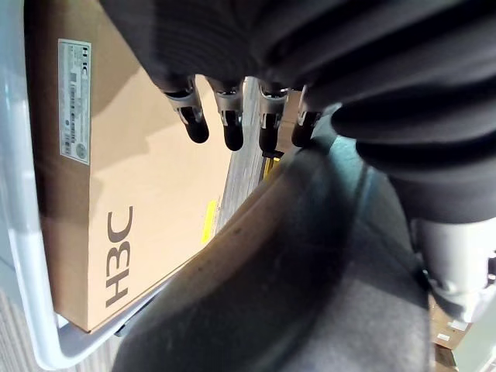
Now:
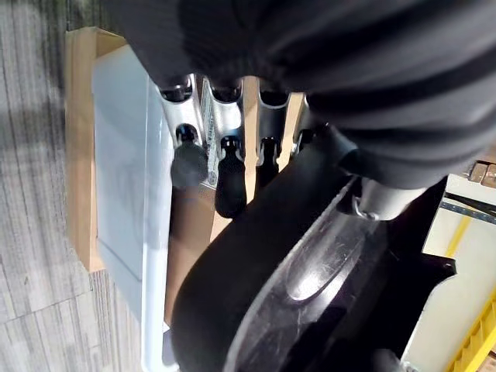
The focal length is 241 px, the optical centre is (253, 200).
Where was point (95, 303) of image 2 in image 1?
out of view
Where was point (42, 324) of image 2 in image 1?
out of view
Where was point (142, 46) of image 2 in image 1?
on the gripper
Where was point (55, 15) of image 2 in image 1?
out of view
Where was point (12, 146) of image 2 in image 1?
out of view
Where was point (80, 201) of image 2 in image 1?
out of view
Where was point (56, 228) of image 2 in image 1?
out of view
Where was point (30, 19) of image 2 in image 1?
out of view
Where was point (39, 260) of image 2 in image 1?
out of view
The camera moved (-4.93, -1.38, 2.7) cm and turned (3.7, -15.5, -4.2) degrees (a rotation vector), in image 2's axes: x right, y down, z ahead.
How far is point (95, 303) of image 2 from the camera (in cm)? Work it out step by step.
Match in image 1: out of view, so can't triangulate
Depth by eye ≈ 74.9 cm
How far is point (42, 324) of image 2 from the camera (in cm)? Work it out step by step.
Match in image 1: out of view, so can't triangulate
Depth by eye ≈ 65.3 cm
